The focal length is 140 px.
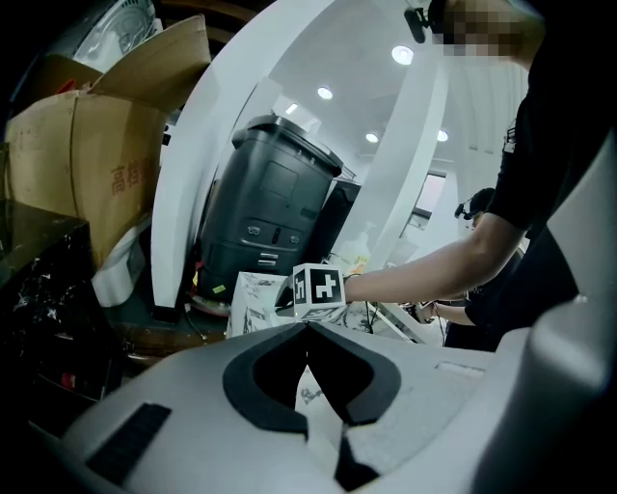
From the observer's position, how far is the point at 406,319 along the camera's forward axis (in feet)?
1.95

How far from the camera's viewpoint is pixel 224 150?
1281 millimetres

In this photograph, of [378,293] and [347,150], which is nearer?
[378,293]

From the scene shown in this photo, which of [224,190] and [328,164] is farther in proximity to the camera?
[328,164]

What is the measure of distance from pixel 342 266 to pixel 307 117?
534.1 centimetres

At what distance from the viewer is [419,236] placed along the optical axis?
4.38 metres

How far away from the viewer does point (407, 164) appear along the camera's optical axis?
0.56 meters

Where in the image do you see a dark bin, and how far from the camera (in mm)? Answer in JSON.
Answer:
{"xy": [271, 213], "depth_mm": 644}

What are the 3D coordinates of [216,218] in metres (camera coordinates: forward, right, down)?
(0.592, -0.416, -0.131)

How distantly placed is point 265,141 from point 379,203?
0.59 metres

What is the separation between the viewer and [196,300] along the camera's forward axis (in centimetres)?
62.0

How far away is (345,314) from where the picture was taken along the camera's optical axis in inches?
22.40

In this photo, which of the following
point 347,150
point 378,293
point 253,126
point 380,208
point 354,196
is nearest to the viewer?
point 378,293

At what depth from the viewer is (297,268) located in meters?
0.24

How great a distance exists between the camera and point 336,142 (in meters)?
4.12

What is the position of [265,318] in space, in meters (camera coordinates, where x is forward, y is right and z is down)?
(0.268, -0.085, 0.143)

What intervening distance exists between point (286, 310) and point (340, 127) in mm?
5343

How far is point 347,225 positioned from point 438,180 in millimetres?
5707
